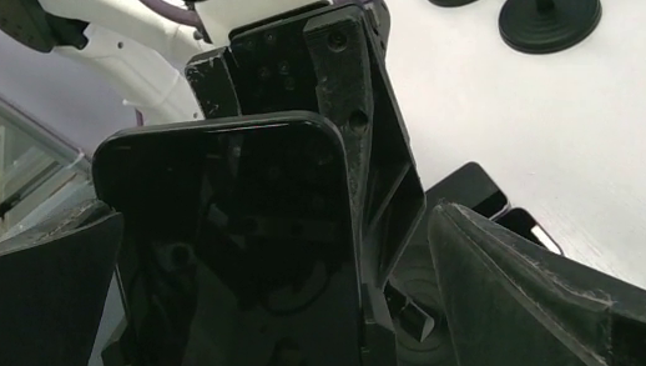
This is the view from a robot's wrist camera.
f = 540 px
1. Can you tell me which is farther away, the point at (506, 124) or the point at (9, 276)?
the point at (506, 124)
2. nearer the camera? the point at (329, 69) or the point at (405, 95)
the point at (329, 69)
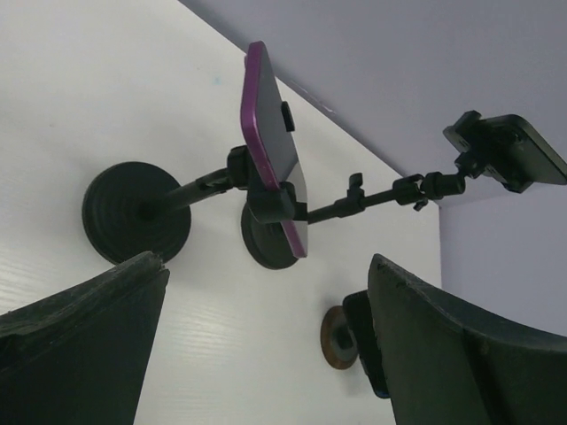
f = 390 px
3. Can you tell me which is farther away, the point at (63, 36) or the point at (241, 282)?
the point at (241, 282)
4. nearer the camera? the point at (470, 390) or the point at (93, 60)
the point at (470, 390)
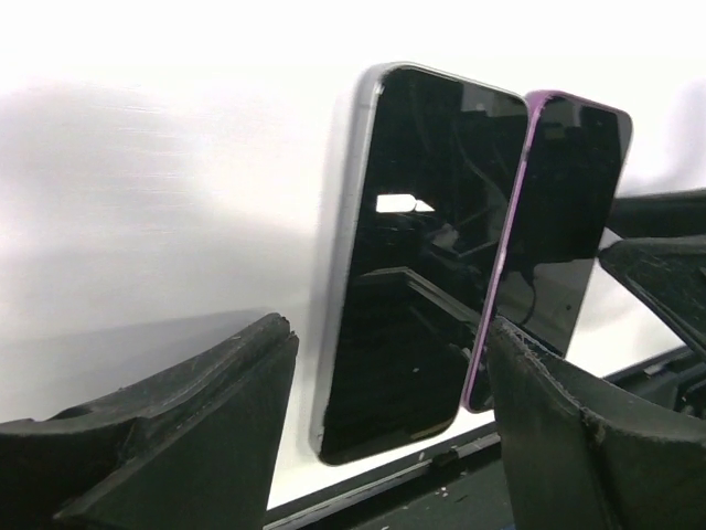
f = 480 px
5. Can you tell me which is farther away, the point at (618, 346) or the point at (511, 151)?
the point at (618, 346)
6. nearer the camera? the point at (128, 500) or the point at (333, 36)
the point at (128, 500)
